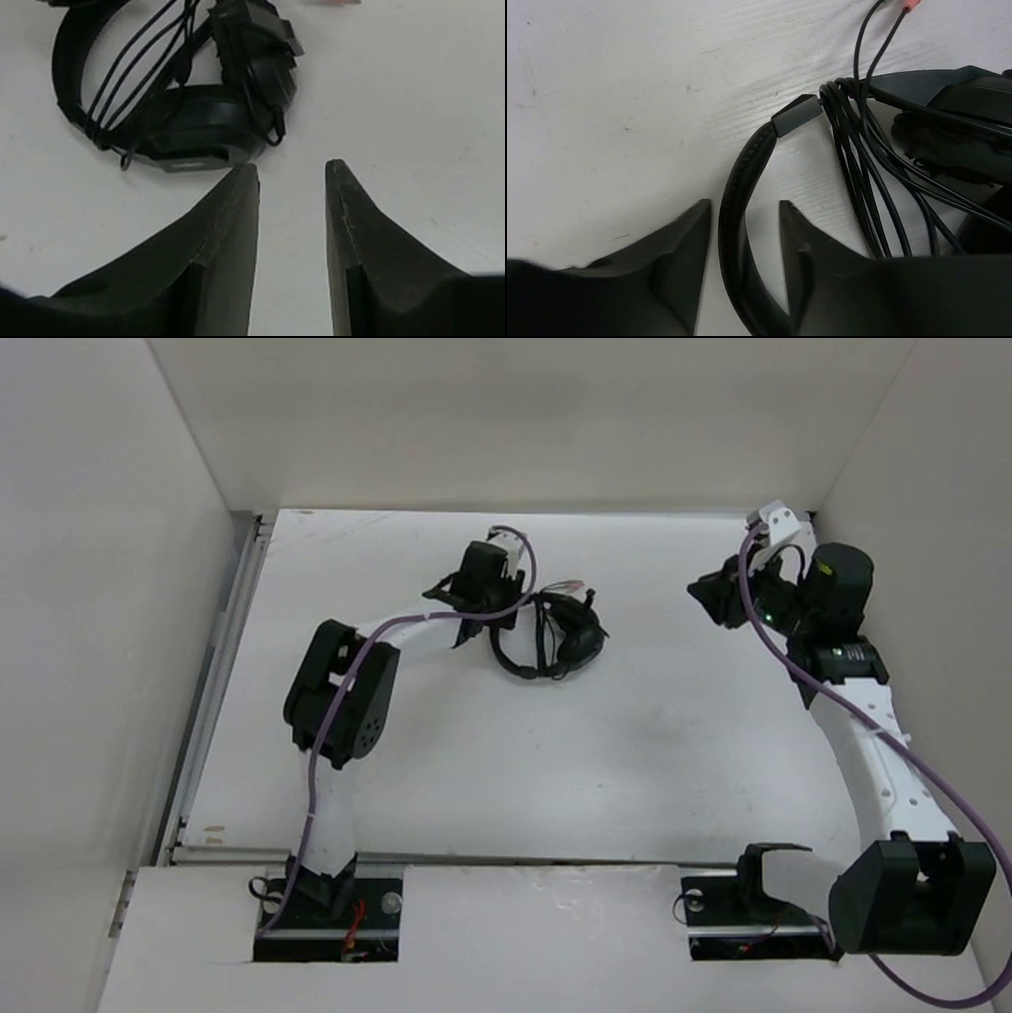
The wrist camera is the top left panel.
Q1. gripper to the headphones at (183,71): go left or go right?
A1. With the gripper as reference, the headphones at (183,71) sits to the left.

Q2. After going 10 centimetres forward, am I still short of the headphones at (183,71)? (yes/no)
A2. Yes

